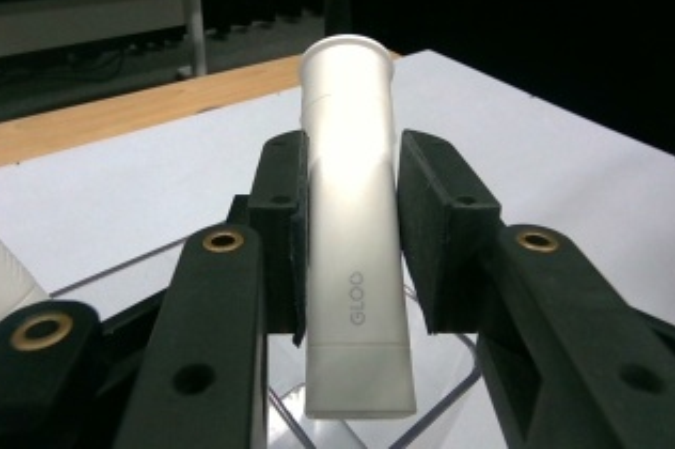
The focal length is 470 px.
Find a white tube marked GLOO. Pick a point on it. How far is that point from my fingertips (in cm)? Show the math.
Where the fingertips would meet: pixel (364, 200), depth ≈ 11.2 cm
White tube marked GLOO: pixel (355, 225), depth ≈ 9.5 cm
Ahead = object depth − fingertip depth = 9.5 − 11.2 = -1.7 cm
Right of the fingertips ≈ -0.3 cm
Down from the fingertips ≈ 0.5 cm
Distance = √(ahead² + right² + down²) = √((-1.7)² + (-0.3)² + 0.5²) = 1.8 cm
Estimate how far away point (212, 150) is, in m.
0.323
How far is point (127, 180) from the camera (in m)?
0.290
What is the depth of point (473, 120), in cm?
38.1
